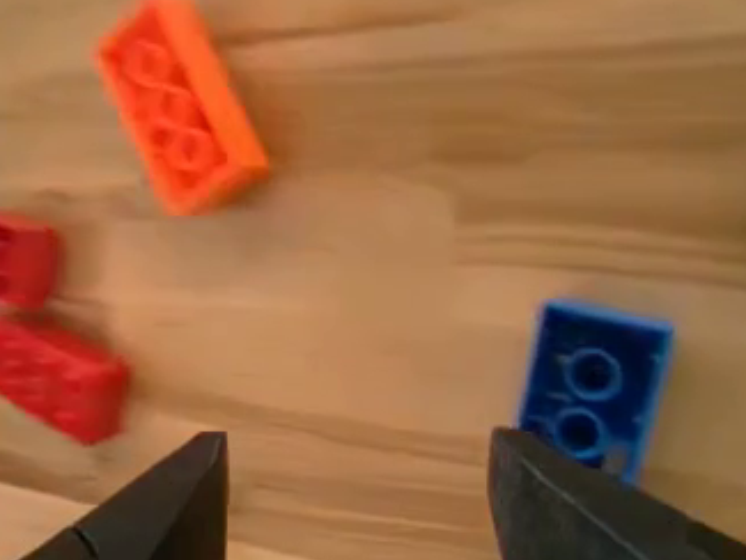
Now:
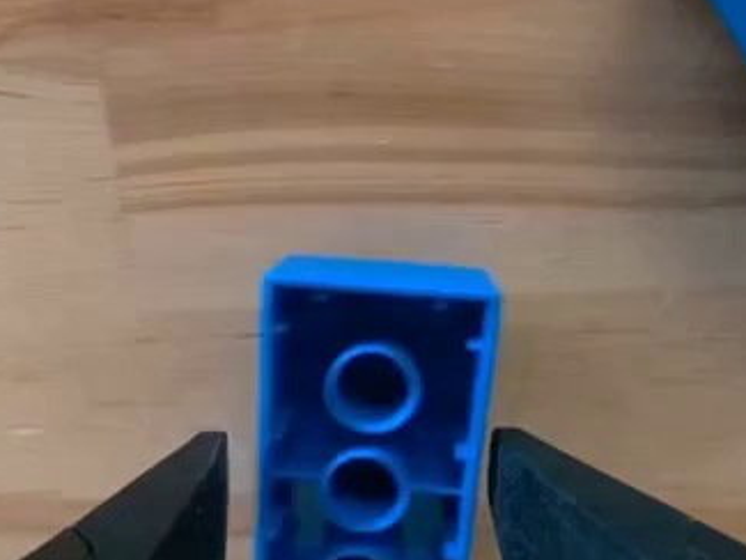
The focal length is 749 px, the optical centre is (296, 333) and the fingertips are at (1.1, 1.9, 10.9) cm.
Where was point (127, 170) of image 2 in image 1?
[461, 240]
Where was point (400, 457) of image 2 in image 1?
[601, 418]
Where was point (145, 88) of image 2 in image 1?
[479, 196]
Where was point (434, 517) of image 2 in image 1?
[615, 452]
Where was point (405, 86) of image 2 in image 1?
[635, 208]
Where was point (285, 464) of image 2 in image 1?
[535, 412]
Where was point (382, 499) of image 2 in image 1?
[587, 440]
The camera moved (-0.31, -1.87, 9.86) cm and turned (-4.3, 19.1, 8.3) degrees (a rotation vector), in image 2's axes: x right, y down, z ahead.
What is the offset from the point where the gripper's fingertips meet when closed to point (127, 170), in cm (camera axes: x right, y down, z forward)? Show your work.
Same point in image 1: (461, 240)
Lens distortion: small
Corrected for the turn = (461, 240) rotated by (4.3, -19.1, -8.3) degrees = (190, 179)
Parallax in x = 190 - 127 = 63 px
Pixels from centre = 190 - 296 = -106 px
Depth = (focal length * move right - pixels from centre * move ahead) / parallax = (749 * (-0.31) - (-106) * 9.86) / 63 = (-232.19 - (-1045.16)) / 63 = 812.97 / 63 = 12.9 cm
Right of the camera = (x - centre x) * depth / focal length = (127 - 296) * 12.9 / 749 = -2.9 cm
Down from the camera = (y - centre y) * depth / focal length = (170 - 333) * 12.9 / 749 = -2.8 cm
From the fingertips = (right, down, depth) - fingertips = (-2.9, -2.8, 12.9) - (1.1, 1.9, 10.9) = (-4.0, -4.7, 2.0) cm
Between the fingers? no
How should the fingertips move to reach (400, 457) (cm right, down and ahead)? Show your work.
Same point in image 1: (601, 418)
Lens distortion: small
Corrected for the turn = (601, 418) rotated by (4.3, -19.1, -8.3) degrees = (340, 333)
Parallax in y = 333 - 457 = -124 px
Pixels from centre = 333 - 333 = 0 px
Depth = (focal length * move down - pixels from centre * move ahead) / parallax = (749 * (-1.87) - 0 * 9.86) / (-124) = (-1400.63 - 0) / (-124) = -1400.63 / (-124) = 11.3 cm
Right of the camera = (x - centre x) * depth / focal length = (400 - 296) * 11.3 / 749 = 1.6 cm
Down from the camera = (y - centre y) * depth / focal length = (457 - 333) * 11.3 / 749 = 1.9 cm
From the fingertips = (right, down, depth) - fingertips = (1.6, 1.9, 11.3) - (1.1, 1.9, 10.9) = (0.5, 0.0, 0.4) cm
Between the fingers? yes
